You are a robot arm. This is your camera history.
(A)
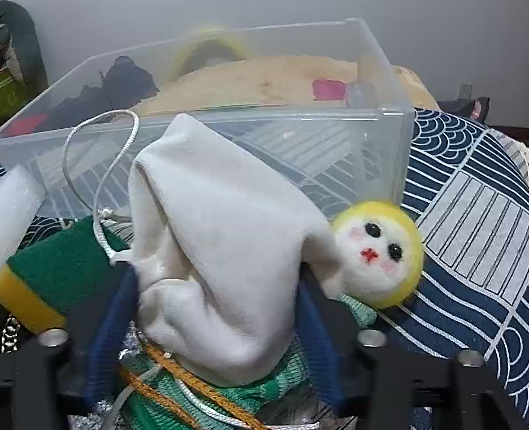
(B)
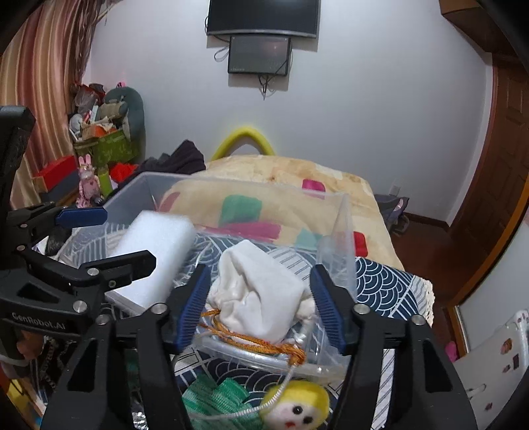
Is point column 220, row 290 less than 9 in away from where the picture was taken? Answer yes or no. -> Yes
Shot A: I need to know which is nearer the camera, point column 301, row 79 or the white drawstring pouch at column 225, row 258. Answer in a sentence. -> Checking point column 301, row 79 against the white drawstring pouch at column 225, row 258, the one with less depth is the white drawstring pouch at column 225, row 258.
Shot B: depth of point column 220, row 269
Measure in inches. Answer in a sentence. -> The range from the camera to point column 220, row 269 is 6.0 in.
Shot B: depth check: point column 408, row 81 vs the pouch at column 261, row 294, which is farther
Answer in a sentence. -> Between point column 408, row 81 and the pouch at column 261, row 294, the greater distance from the camera belongs to point column 408, row 81.
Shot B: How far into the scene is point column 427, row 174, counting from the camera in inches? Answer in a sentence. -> The depth of point column 427, row 174 is 44.4 in.
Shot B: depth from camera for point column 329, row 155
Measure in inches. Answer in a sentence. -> Judging by eye, point column 329, row 155 is 47.9 in from the camera.
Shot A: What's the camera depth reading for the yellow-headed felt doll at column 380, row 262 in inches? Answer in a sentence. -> In camera coordinates, the yellow-headed felt doll at column 380, row 262 has a depth of 4.5 in.
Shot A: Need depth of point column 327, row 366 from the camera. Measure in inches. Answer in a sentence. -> Along the camera's viewing axis, point column 327, row 366 is 3.0 in out.
